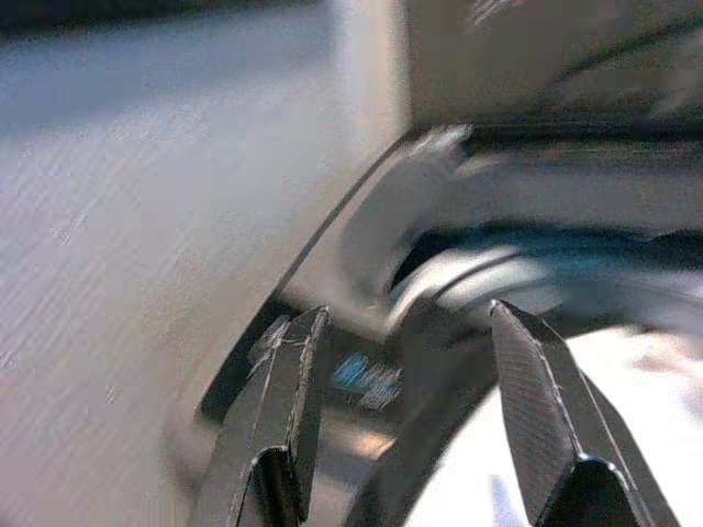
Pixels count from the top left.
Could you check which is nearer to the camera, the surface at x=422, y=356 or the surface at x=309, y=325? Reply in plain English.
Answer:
The closer one is the surface at x=309, y=325.
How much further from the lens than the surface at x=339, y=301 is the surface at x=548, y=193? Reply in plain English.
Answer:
Depth difference is 158 millimetres.
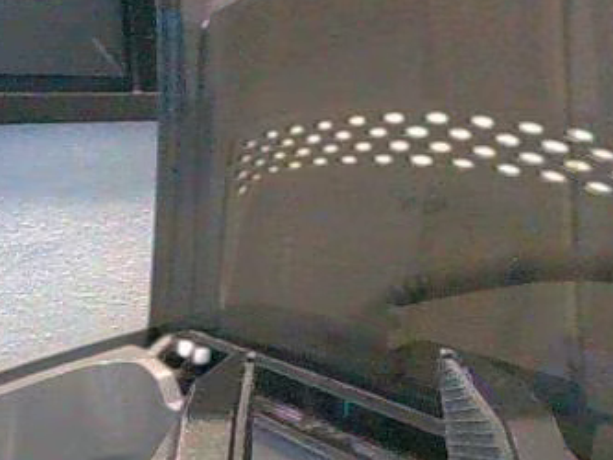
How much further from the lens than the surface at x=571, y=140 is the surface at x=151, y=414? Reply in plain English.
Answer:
Depth difference is 161 millimetres.
